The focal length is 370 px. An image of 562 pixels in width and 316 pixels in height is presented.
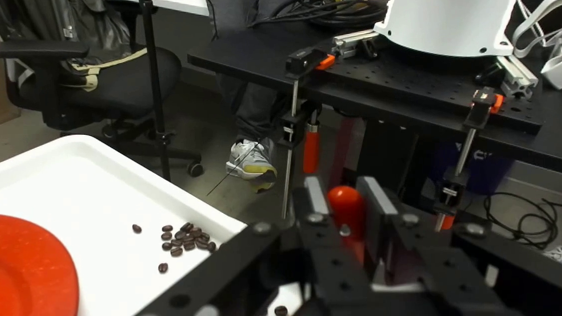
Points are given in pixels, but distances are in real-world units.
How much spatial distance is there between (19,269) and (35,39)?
3.573ft

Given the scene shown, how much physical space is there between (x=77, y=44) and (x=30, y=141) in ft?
3.12

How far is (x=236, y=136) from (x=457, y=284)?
191.8 cm

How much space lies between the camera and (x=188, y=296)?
9.0 centimetres

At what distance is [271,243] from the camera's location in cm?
11.4

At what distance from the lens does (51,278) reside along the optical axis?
0.928 ft

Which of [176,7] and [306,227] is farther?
[176,7]

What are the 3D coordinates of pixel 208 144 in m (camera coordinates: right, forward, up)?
(-0.381, 1.898, 0.073)

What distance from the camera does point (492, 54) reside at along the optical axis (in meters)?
0.50

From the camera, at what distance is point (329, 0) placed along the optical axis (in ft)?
2.34

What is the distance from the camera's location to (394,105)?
442mm

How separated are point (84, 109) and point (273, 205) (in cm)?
79.3

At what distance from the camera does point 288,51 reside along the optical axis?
0.58m

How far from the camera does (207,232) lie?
0.36 metres

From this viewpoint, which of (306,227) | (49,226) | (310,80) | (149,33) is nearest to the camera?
(306,227)

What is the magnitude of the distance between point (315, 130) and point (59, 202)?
350 millimetres

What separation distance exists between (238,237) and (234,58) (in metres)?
0.47

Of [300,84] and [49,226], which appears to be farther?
[300,84]

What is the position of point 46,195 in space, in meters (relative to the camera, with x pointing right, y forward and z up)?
(-0.253, 0.387, -0.041)

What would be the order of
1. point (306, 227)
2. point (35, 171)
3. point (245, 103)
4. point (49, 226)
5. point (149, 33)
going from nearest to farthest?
point (306, 227), point (49, 226), point (35, 171), point (149, 33), point (245, 103)

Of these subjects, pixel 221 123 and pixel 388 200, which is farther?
pixel 221 123

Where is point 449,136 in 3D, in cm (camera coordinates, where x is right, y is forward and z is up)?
(18.4, 40.7, 2.3)

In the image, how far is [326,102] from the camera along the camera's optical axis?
0.47 meters
